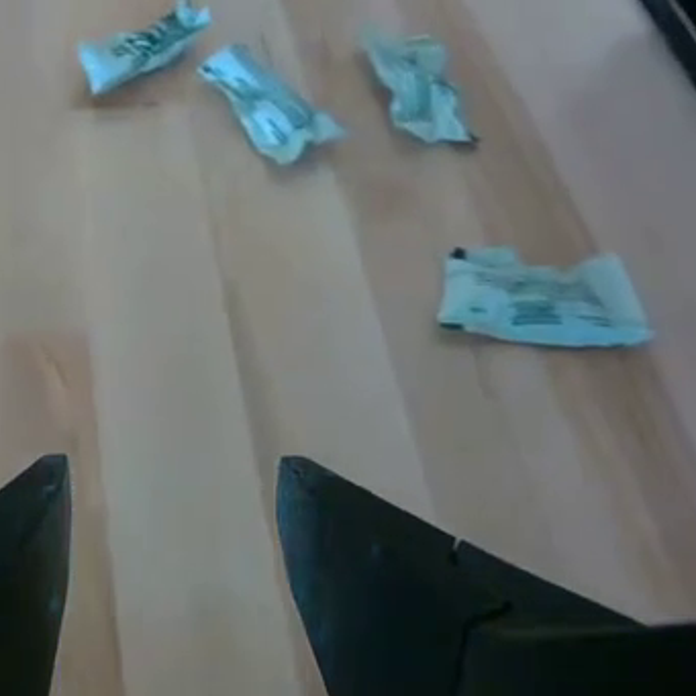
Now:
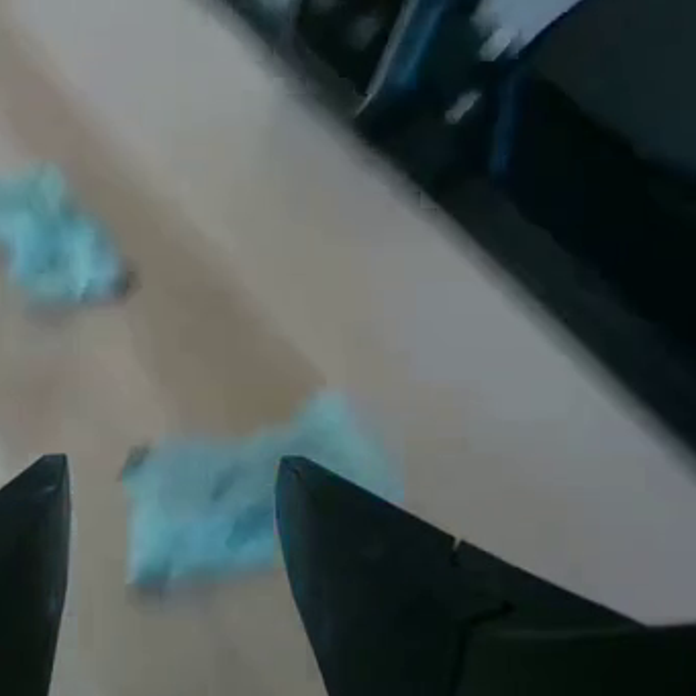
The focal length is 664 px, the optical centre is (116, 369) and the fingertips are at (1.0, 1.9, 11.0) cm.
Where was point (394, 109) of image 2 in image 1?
out of view
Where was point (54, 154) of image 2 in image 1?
[433, 35]
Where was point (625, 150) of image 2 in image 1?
out of view
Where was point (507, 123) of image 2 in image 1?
out of view
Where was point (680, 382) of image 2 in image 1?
out of view
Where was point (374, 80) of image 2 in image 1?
out of view
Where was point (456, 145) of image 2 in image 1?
out of view
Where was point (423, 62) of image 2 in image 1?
out of view
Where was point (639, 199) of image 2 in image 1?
out of view
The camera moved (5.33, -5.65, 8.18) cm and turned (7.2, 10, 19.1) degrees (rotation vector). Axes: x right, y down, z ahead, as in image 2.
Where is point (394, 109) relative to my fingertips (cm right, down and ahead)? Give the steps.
Match in image 1: out of view, so can't triangulate
Estimated depth ~ 18.8 cm
Right of the camera = (x - centre x) * depth / focal length = (394 - 116) * 18.8 / 664 = 7.9 cm
Down from the camera = (y - centre y) * depth / focal length = (109 - 369) * 18.8 / 664 = -7.4 cm
Offset = (right, down, depth) - fingertips = (7.9, -7.4, 18.8) - (1.0, 1.9, 11.0) = (6.9, -9.3, 7.8) cm
Between the fingers? no
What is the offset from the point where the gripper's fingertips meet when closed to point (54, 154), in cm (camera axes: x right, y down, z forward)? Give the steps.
Match in image 1: (433, 35)
Lens distortion: small
With the camera's turn undone = (433, 35) rotated by (-7.2, -10, -19.1) degrees = (191, 89)
Parallax in x = 191 - 54 = 137 px
Pixels from centre = 191 - 116 = 75 px
Depth = (focal length * move right - pixels from centre * move ahead) / parallax = (664 * 5.33 - 75 * 8.18) / 137 = (3539.12 - 613.5) / 137 = 2925.62 / 137 = 21.4 cm
Right of the camera = (x - centre x) * depth / focal length = (54 - 116) * 21.4 / 664 = -2.0 cm
Down from the camera = (y - centre y) * depth / focal length = (154 - 369) * 21.4 / 664 = -6.9 cm
Offset = (right, down, depth) - fingertips = (-2.0, -6.9, 21.4) - (1.0, 1.9, 11.0) = (-3.0, -8.8, 10.4) cm
Between the fingers? no
